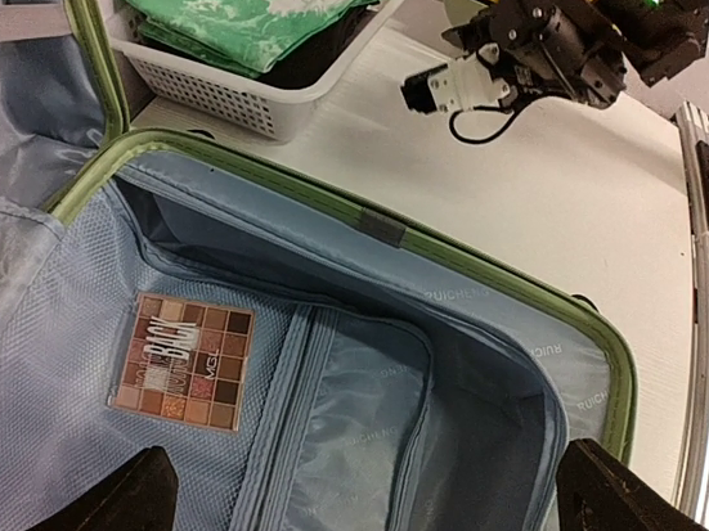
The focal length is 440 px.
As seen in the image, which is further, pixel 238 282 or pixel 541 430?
pixel 238 282

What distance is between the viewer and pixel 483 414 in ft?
1.09

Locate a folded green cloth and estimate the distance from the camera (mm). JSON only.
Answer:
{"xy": [256, 0], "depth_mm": 385}

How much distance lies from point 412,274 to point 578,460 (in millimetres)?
207

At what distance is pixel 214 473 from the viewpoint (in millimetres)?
291

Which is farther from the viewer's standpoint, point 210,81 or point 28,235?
point 210,81

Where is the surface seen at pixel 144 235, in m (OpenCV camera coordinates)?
(-0.175, -0.024, 0.337)

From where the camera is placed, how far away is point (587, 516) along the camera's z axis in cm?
7.4

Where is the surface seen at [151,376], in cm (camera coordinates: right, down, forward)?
(-16.0, 8.8, 31.3)

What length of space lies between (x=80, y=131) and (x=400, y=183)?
1.022 feet

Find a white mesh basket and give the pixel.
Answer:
[237,97]

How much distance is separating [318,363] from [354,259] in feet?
0.35

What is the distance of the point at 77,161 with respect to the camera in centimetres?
29.5

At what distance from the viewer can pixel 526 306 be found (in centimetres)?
28.3

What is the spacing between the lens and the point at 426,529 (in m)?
0.30

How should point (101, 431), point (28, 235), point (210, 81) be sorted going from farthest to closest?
1. point (210, 81)
2. point (101, 431)
3. point (28, 235)

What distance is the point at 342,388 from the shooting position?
0.34m

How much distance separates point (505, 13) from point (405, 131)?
8.96 inches

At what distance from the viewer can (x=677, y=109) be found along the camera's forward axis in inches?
24.29

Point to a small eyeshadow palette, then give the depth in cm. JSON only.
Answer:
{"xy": [182, 361], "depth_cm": 32.3}
